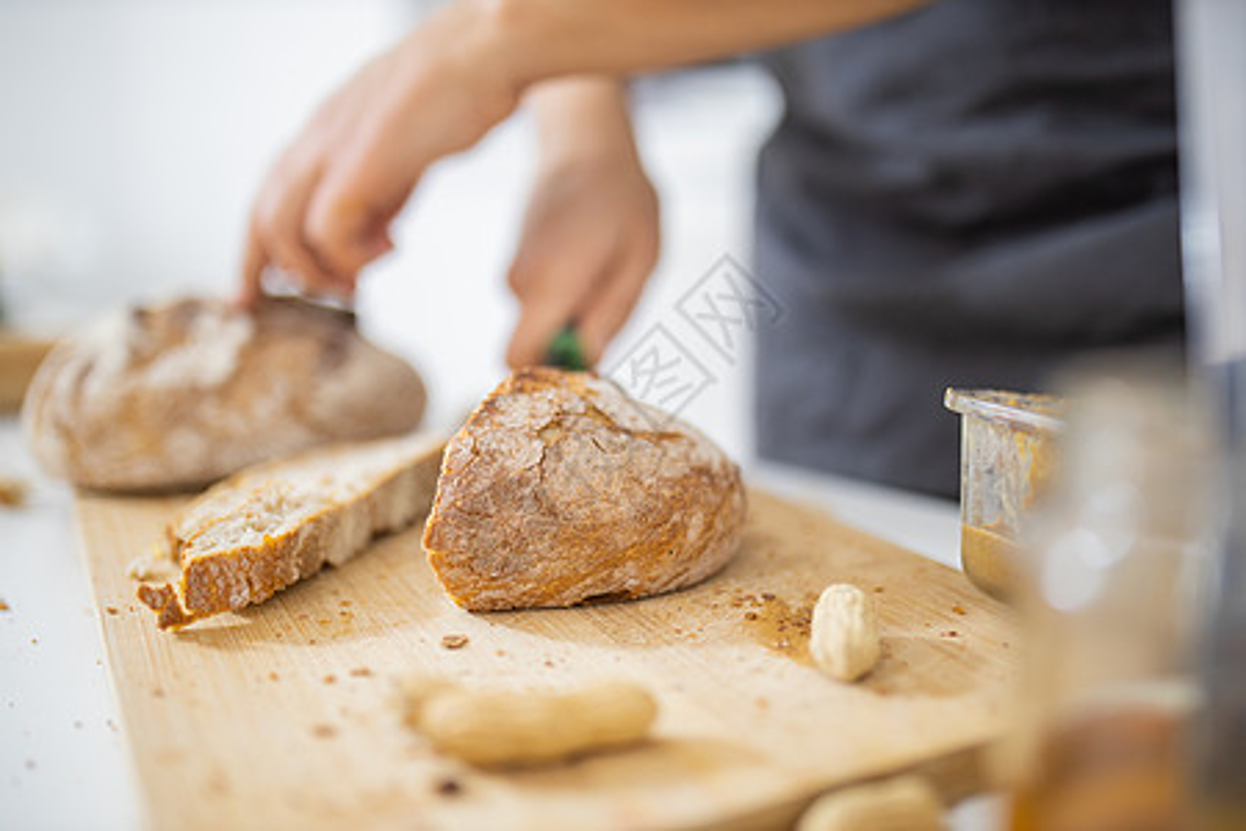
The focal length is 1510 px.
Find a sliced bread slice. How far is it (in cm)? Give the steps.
Pixel: (292, 522)
Edge pixels: (139, 596), (444, 447)
Apparent size = sqrt((444 - 139)**2 + (596 - 447)**2) = 339 px
True size ~ 12.5 cm
Distance from the camera = focal length * true size / apparent size = 1510 * 12.5 / 339 = 55.7 cm
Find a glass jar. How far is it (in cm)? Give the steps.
Pixel: (1000, 477)
Edge pixels: (989, 594), (1009, 394)
Apparent size = sqrt((1009 - 989)**2 + (594 - 394)**2) = 201 px
True size ~ 6.6 cm
Distance from the camera = focal length * true size / apparent size = 1510 * 6.6 / 201 = 49.6 cm
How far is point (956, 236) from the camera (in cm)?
73.7
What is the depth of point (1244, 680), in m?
0.370
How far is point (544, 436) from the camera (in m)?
0.520
